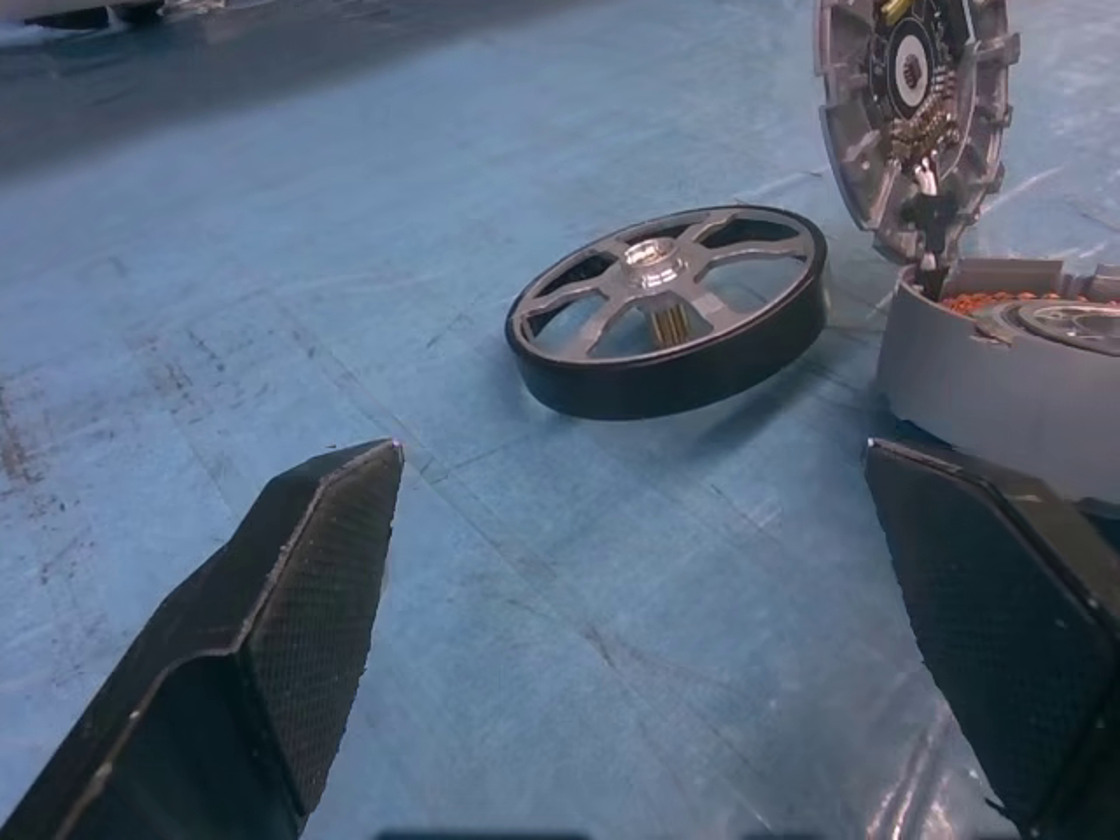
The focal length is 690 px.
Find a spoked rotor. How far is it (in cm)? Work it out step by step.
Location: (709, 349)
Edges: (518, 358), (823, 271)
Size in the image = √((823 − 518)² + (358 − 271)²) = 317 px
True size ≈ 7.5 cm
Depth = focal length × true size / size in the image = 690 × 7.5 / 317 = 16.3 cm
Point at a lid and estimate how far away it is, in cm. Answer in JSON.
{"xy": [916, 114], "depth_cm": 14.3}
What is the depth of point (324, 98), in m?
0.39
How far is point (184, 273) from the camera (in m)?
0.26
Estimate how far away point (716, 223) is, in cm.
19.6
